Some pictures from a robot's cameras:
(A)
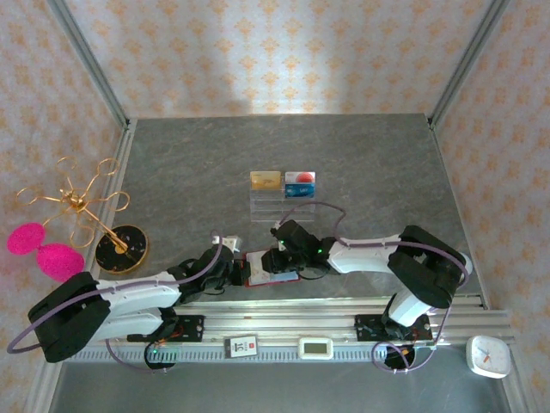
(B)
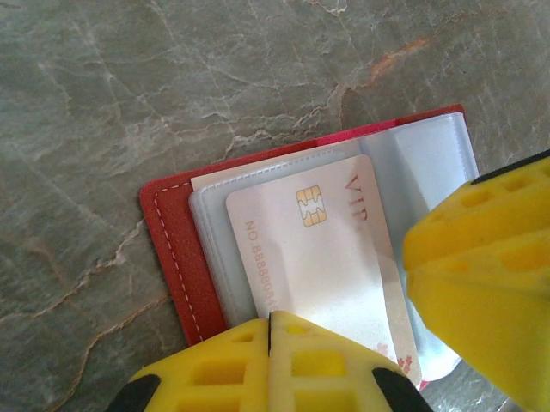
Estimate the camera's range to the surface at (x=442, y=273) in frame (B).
8.7 centimeters.
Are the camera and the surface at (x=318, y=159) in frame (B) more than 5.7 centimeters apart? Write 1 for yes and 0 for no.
1
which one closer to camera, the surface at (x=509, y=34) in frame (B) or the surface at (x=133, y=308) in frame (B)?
The surface at (x=133, y=308) in frame (B).
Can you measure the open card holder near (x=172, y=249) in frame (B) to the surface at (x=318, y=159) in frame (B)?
5.1 centimeters.
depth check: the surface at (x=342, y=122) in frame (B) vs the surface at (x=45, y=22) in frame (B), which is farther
The surface at (x=342, y=122) in frame (B).
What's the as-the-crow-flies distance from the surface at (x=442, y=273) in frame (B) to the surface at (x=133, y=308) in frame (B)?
8.0 centimeters.
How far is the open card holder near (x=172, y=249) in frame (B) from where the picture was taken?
9.0 centimeters.
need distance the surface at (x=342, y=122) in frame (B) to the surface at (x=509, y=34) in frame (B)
18.5 centimeters.
